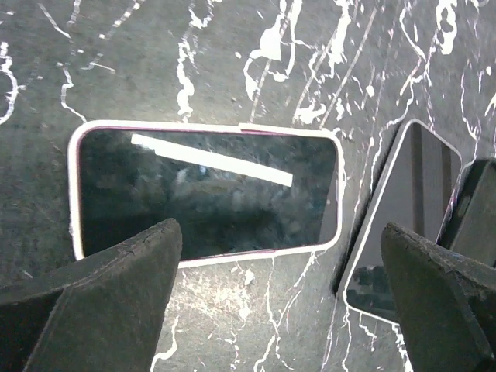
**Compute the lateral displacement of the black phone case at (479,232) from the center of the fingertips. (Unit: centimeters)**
Something like 17.4 centimeters right.

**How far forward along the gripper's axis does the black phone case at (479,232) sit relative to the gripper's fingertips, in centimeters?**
About 7.7 centimeters along the axis.

